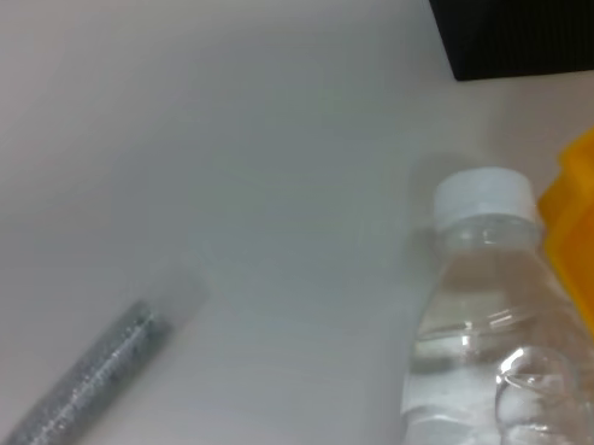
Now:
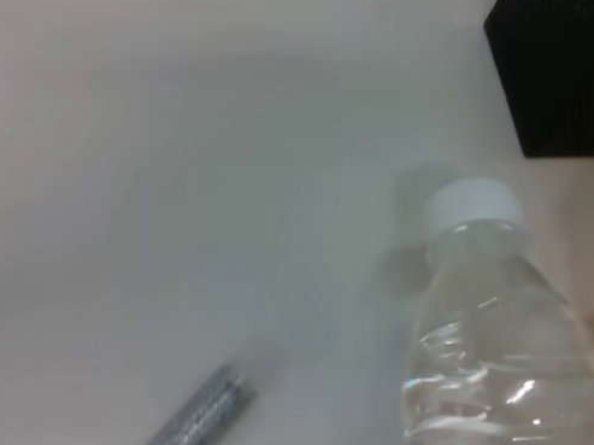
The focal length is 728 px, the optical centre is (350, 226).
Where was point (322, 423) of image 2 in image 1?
[244, 354]
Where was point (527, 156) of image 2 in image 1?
[458, 79]
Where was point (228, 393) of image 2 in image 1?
[140, 328]
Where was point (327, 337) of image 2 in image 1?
[249, 270]
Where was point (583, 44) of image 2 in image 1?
out of view
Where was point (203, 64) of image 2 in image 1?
[116, 5]
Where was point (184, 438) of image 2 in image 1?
[96, 373]
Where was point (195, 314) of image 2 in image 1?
[112, 254]
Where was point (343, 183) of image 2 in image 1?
[265, 118]
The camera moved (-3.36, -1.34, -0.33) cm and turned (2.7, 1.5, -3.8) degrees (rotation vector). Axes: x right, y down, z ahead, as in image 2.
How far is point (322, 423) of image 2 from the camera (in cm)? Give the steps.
In image 1: (244, 354)
Lens distortion: small
With the camera's turn undone = (244, 354) rotated by (-2.7, -1.5, 3.8) degrees = (214, 382)
Shift in x = 214 - 322 = -108 px
Pixels from centre = 214 - 350 = -136 px
Depth = (focal length · move right - pixels from centre · move ahead) / shift = (728 · (-3.36) - (-136) · (-0.33)) / (-108) = (-2446.08 - 44.88) / (-108) = -2490.96 / (-108) = 23.1 cm
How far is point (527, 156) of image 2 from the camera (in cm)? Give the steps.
In image 1: (458, 79)
Lens distortion: small
With the camera's turn undone = (458, 79) rotated by (-2.7, -1.5, 3.8) degrees = (446, 122)
Shift in x = 446 - 527 = -81 px
Pixels from centre = 446 - 350 = 96 px
Depth = (focal length · move right - pixels from centre · move ahead) / shift = (728 · (-3.36) - 96 · (-0.33)) / (-81) = (-2446.08 - (-31.68)) / (-81) = -2414.4 / (-81) = 29.8 cm
